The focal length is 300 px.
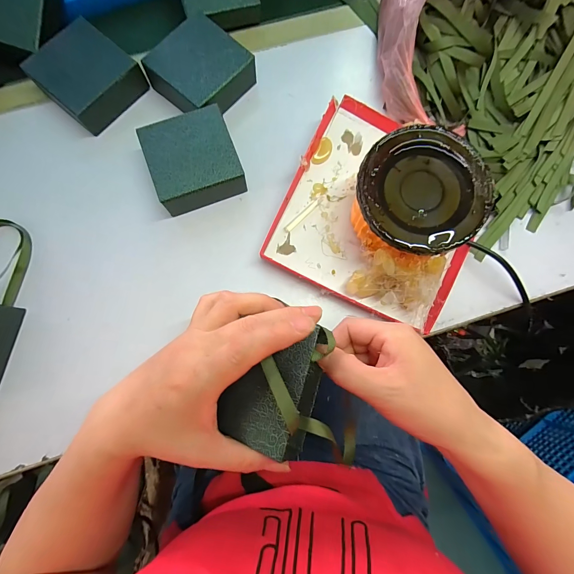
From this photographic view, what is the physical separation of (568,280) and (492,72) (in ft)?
0.85

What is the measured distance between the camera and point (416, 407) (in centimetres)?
19.6

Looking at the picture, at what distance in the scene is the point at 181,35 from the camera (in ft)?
1.11

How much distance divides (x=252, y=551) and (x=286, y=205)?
29.5 centimetres

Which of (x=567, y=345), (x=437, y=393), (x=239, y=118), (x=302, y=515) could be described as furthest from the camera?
(x=567, y=345)

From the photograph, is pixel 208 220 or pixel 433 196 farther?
pixel 208 220

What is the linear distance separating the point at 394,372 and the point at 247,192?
25.0 centimetres

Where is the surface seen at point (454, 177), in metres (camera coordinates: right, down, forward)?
(0.150, -0.099, 0.270)

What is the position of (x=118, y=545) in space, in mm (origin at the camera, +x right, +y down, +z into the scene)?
(-155, 238, 273)

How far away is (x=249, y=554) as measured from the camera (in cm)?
20.3

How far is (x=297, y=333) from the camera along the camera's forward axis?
177 millimetres

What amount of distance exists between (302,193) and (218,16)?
0.783 feet

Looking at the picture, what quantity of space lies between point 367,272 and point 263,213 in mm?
136

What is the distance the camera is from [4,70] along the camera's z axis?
355mm

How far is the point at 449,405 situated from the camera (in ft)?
0.64

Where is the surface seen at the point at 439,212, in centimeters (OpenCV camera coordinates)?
(13.6, -6.7, 26.8)

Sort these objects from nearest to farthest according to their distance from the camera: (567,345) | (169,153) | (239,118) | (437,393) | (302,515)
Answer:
(437,393), (302,515), (169,153), (239,118), (567,345)

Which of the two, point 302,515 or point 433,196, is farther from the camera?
point 433,196

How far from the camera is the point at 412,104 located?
34.1 cm

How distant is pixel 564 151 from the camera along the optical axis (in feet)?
1.10

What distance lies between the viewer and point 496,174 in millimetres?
336

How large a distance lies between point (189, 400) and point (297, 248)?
0.20m

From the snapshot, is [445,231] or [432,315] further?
[432,315]
